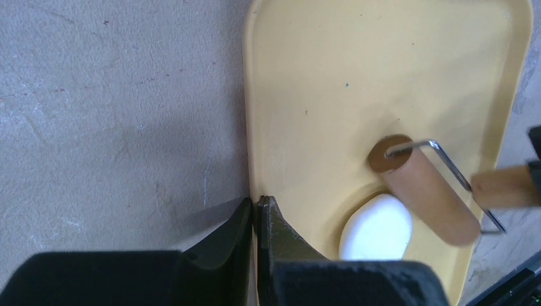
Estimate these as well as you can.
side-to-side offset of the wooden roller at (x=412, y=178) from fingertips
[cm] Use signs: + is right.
+9.2
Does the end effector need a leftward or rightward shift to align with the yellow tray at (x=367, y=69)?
right
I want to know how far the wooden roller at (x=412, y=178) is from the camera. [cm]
16.7
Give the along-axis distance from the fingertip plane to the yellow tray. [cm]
5.9
